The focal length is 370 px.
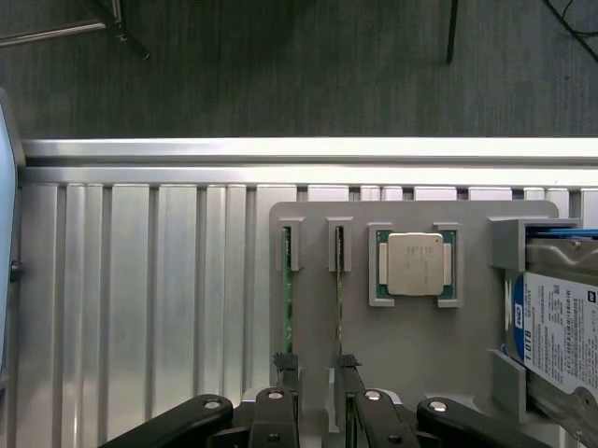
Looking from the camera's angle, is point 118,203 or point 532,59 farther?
point 532,59

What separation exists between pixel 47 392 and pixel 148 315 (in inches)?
4.31

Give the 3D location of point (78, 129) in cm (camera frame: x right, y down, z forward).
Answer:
(-71.0, -32.1, 117.8)

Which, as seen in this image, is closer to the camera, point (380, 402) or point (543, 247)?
point (380, 402)

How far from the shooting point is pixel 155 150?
0.293 meters

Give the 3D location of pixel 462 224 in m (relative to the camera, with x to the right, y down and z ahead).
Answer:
(0.119, -0.003, 0.266)

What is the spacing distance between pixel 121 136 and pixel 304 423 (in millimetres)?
1147

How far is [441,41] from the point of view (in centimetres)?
110.7

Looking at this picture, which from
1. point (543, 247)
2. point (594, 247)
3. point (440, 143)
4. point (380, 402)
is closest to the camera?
point (380, 402)

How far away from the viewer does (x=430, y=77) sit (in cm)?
110.6

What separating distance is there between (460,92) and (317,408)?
3.597 ft

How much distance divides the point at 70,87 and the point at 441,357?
136.9 centimetres

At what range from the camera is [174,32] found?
3.825 ft

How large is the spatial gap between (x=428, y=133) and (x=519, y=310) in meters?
0.958

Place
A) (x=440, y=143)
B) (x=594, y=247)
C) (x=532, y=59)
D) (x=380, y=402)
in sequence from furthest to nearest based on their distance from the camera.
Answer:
(x=532, y=59)
(x=440, y=143)
(x=594, y=247)
(x=380, y=402)

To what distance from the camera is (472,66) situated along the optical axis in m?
1.099

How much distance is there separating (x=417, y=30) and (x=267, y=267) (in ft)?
3.659

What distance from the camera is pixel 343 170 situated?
0.926 feet

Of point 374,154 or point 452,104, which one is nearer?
point 374,154

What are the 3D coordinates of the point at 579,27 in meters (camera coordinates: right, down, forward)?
(0.837, -0.598, 1.085)

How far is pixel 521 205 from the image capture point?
0.866ft

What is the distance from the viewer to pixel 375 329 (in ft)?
0.880

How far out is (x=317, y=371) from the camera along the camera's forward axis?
10.66 inches
